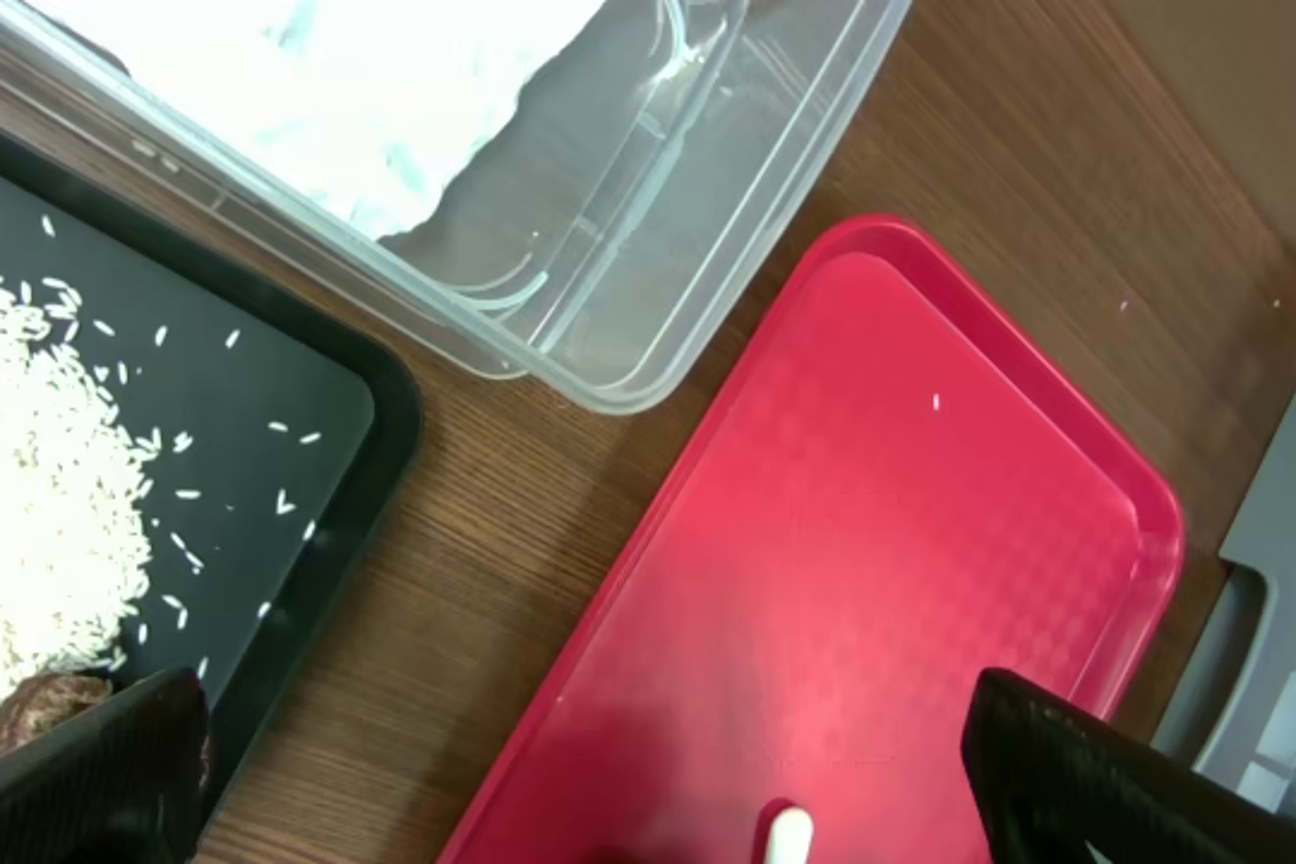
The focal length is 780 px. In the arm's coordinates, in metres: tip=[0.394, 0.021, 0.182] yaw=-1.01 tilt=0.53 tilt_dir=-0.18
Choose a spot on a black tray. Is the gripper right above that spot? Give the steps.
Black tray: pixel (308, 375)
Going straight down, the gripper lands at: (394, 493)
Gap right in the image ~ -0.027 m
Gap up in the image ~ 0.040 m
Image right, in the arm's axes = (cos(yaw), sin(yaw)) = (cos(-1.01), sin(-1.01)) = (0.532, -0.847)
Image up, in the arm's axes = (-sin(yaw), cos(yaw)) = (0.847, 0.532)
Move = gap right * image right + gap up * image up = -0.027 * (0.532, -0.847) + 0.040 * (0.847, 0.532) = (0.020, 0.044) m
Target = tip + move = (0.394, 0.021) + (0.020, 0.044) = (0.414, 0.065) m
Length of the move = sqrt(0.020**2 + 0.044**2) = 0.048 m
Lined up (within 0.02 m)? 0.048 >= 0.02, so no
